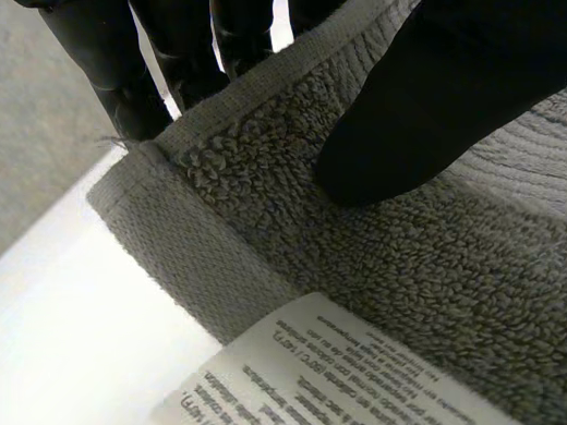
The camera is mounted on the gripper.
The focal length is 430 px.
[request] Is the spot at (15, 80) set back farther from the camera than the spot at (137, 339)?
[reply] yes
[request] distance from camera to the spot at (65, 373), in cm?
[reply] 30.4 cm
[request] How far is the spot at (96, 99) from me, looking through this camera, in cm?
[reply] 52.0 cm
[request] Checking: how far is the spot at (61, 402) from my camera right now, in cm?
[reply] 28.7 cm
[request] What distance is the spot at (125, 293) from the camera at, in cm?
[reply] 33.2 cm
